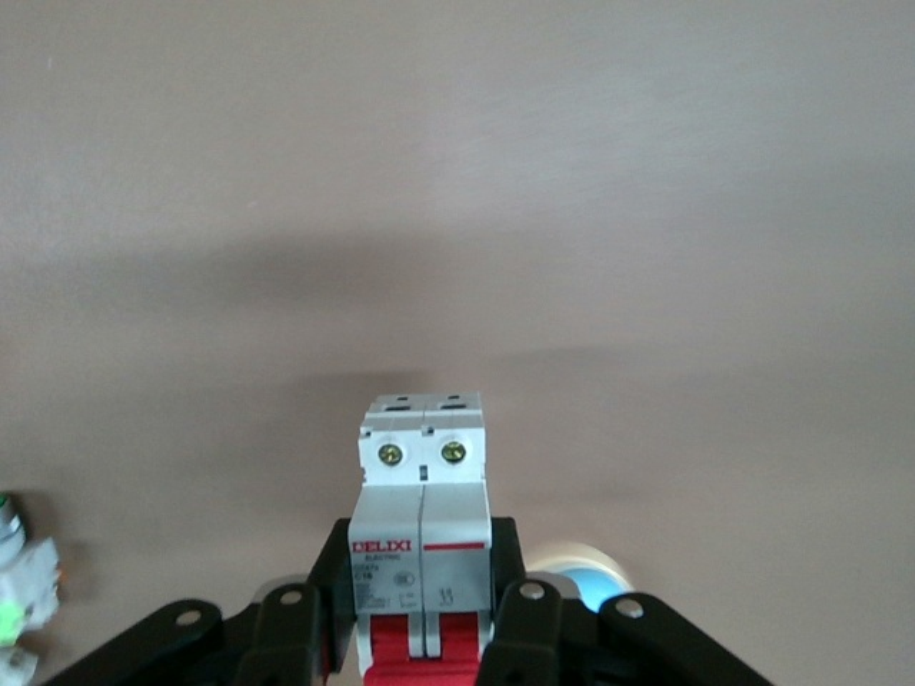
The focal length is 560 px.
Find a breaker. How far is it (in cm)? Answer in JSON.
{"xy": [421, 529], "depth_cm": 13.9}
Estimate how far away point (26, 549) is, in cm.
27.1
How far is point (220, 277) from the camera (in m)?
0.248
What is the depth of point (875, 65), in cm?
23.1
